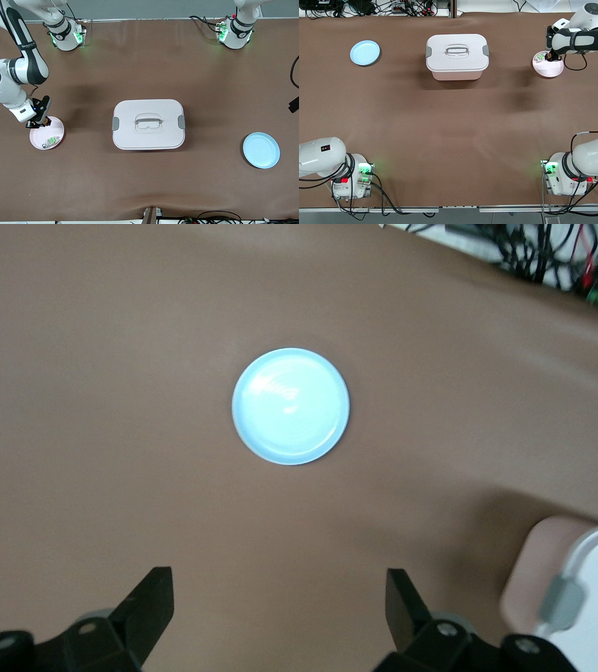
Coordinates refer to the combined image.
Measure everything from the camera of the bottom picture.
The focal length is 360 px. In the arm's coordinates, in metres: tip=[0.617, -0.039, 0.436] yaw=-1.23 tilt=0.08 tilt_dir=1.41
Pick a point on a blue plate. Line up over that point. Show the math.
Blue plate: at (290, 406)
Spot straight below the gripper: (314, 475)
Offset right in the image ≈ -0.036 m
Offset up in the image ≈ 0.115 m
Image right, in the arm's axes = (cos(yaw), sin(yaw)) = (cos(-1.23), sin(-1.23)) = (0.334, -0.942)
Image up, in the arm's axes = (-sin(yaw), cos(yaw)) = (0.942, 0.334)
Move = offset right × image right + offset up × image up = -0.036 × (0.334, -0.942) + 0.115 × (0.942, 0.334) = (0.096, 0.072) m
Goal = tip + move = (0.617, -0.039) + (0.096, 0.072) = (0.713, 0.033) m
Distance to move = √(0.096² + 0.072²) = 0.120 m
Lined up to begin with (within 0.02 m)? 0.120 ≥ 0.02, so no
